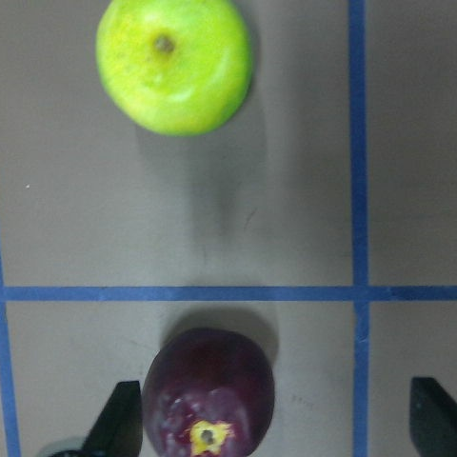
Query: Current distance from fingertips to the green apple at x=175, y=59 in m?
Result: 0.156 m
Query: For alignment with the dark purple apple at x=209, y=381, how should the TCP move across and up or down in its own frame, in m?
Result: left 0.028 m, down 0.028 m
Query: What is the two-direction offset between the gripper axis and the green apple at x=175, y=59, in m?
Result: left 0.043 m, up 0.133 m
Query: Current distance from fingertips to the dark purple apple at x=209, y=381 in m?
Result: 0.076 m
